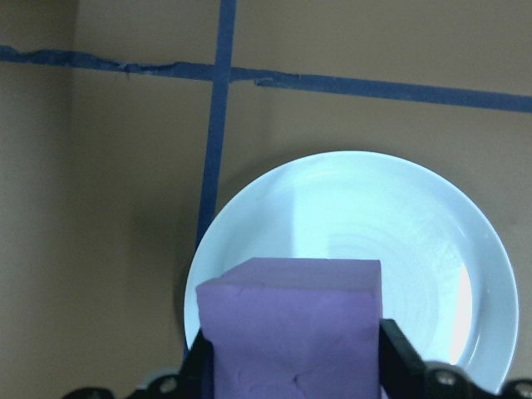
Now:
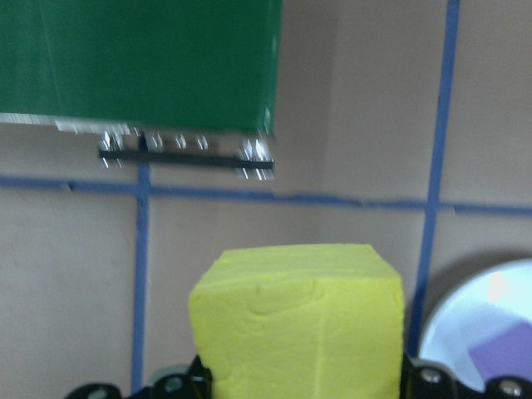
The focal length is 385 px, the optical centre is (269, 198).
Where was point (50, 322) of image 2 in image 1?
out of view
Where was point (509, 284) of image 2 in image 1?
[332, 191]
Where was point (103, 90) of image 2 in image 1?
out of view
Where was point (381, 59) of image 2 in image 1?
out of view
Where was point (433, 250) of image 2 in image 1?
[224, 137]
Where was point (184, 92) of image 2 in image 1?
out of view
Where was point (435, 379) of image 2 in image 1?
on the gripper
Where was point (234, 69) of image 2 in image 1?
out of view
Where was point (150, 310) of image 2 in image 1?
out of view
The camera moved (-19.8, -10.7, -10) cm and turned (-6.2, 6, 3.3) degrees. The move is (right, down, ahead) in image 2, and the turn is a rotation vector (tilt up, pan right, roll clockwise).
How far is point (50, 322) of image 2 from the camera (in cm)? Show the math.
Match in image 1: out of view, so can't triangulate
Depth by eye ~ 32.5 cm
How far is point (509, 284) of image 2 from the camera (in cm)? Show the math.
Match in image 1: (332, 191)
Lens distortion: small
Corrected for the turn = (332, 191) rotated by (6.2, -6, -3.3) degrees = (290, 147)
Disparity in x = 290 - 509 = -219 px
Pixels from centre = 290 - 269 = 21 px
Depth = (focal length * move right - pixels from centre * move ahead) / disparity = (385 * (-19.8) - 21 * (-10)) / (-219) = (-7623 - (-210)) / (-219) = -7413 / (-219) = 33.8 cm
